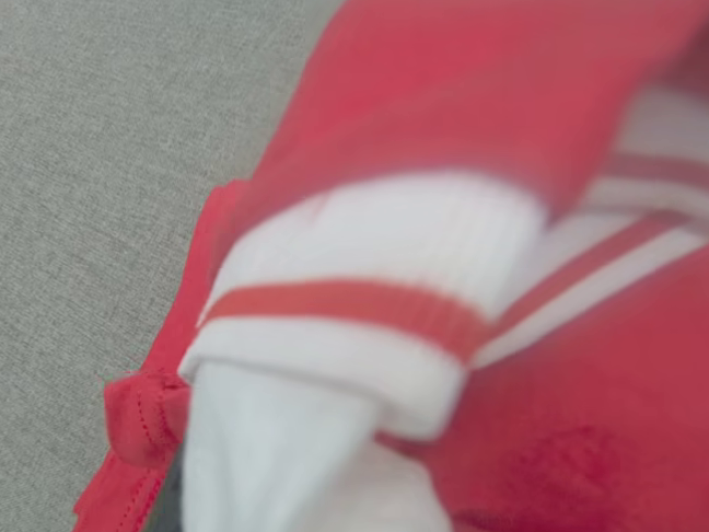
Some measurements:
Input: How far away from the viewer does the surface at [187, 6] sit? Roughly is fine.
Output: 217 millimetres
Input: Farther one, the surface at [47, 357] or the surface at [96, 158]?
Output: the surface at [96, 158]
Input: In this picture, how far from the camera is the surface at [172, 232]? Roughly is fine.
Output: 170 millimetres
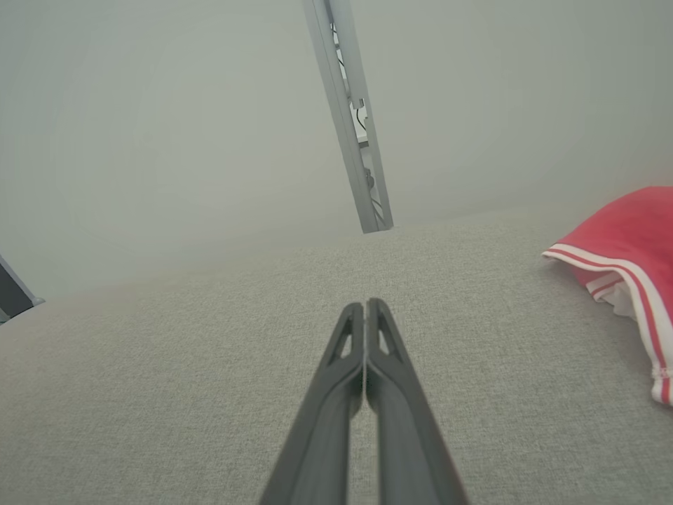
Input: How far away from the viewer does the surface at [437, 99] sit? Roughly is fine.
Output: 628 millimetres
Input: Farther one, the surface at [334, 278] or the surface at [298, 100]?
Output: the surface at [298, 100]
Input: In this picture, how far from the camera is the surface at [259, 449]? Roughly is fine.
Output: 197 millimetres
